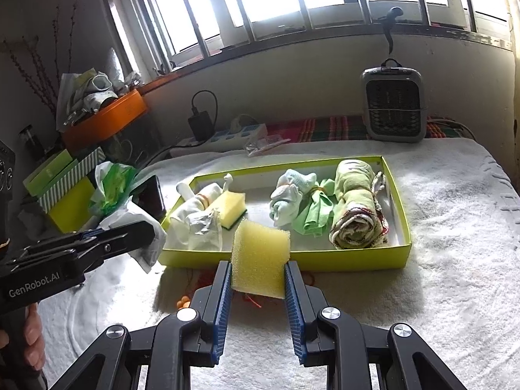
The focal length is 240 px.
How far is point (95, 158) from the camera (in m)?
0.495
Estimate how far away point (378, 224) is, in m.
0.194
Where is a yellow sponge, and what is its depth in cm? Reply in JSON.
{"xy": [260, 255], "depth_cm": 11.7}
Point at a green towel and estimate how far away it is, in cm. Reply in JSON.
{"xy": [311, 221], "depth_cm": 23.7}
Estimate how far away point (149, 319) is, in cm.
22.6
